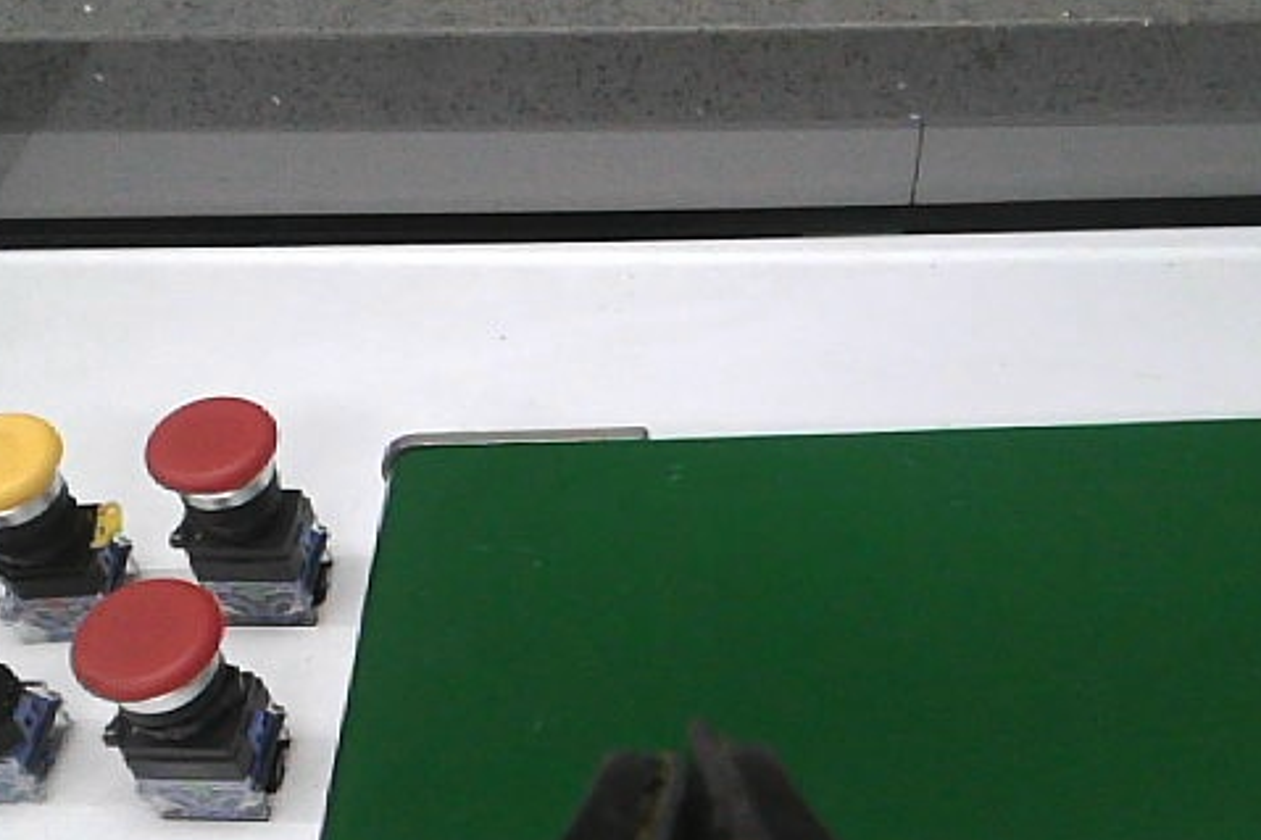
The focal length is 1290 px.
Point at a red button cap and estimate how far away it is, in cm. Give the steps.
Location: (211, 448)
Edge pixels: (148, 446), (275, 446)
Size in pixels = 275 - 148 = 127 px
Real size ≈ 3.7 cm
Depth = focal length * real size / size in pixels = 1290 * 3.7 / 127 = 37.6 cm
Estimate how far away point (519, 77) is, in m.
0.498
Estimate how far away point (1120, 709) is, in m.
0.318
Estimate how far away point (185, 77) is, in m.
0.502
